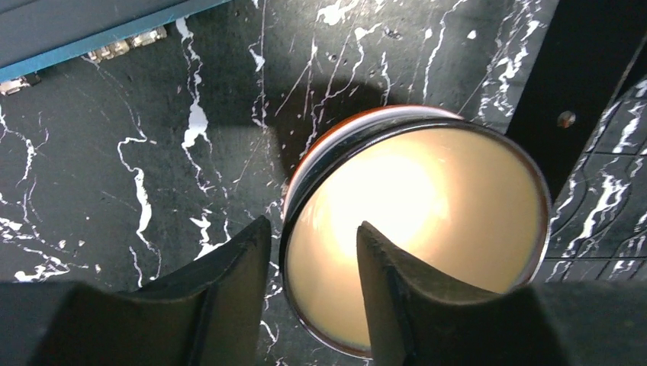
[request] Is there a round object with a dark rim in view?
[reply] Yes, there is a round object with a dark rim near the gripper.
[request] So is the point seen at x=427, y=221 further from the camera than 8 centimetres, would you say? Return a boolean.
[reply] true
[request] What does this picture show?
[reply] Two dark gripper fingers are at a round, cream-coloured dish with a dark rim, above a black surface with white veins.
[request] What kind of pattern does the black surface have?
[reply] White marble-like veins
